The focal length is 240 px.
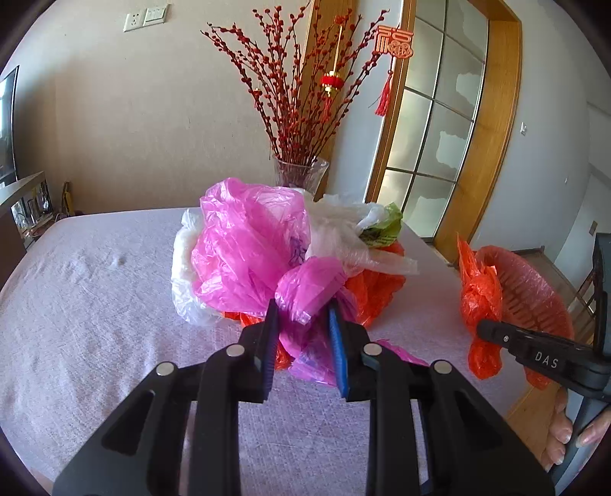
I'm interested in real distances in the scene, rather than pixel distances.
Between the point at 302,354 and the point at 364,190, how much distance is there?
0.990 m

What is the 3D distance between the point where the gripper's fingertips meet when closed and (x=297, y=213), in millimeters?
66

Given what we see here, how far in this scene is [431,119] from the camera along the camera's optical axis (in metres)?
1.143

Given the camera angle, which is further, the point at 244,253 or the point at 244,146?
the point at 244,146

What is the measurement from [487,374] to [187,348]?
0.266m

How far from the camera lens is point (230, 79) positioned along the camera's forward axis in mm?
616

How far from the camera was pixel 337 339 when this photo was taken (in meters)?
0.088

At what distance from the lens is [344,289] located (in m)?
0.123

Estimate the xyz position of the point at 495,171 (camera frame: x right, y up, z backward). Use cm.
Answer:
(128.2, 52.2, -110.9)

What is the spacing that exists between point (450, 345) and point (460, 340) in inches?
0.78

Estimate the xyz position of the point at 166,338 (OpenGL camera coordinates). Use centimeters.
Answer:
(-11.6, -7.5, -16.3)

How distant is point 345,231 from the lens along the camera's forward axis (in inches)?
7.51

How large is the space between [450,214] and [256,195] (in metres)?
1.858

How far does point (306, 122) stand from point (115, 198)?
0.848 m

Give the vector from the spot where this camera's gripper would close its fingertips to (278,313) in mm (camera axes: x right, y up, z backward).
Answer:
(-12, 4, 23)

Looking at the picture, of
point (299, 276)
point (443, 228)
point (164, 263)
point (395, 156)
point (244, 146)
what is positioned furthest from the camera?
point (443, 228)

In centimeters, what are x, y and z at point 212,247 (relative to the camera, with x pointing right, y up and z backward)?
(-5.4, 0.1, -13.2)

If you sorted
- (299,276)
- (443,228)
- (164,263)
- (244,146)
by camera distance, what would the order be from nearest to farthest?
(299,276), (164,263), (244,146), (443,228)

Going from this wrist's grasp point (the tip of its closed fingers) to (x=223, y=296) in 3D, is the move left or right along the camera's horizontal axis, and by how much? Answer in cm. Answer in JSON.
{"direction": "left", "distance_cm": 4.5}

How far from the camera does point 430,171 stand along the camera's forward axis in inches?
54.30

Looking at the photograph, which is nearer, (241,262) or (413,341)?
(241,262)

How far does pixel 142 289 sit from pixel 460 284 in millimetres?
403

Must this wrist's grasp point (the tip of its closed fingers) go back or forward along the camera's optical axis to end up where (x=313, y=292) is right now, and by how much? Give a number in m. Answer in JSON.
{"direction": "back", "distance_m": 0.021}

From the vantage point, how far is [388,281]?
0.208 meters

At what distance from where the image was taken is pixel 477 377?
0.492ft

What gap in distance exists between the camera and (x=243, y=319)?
0.173m
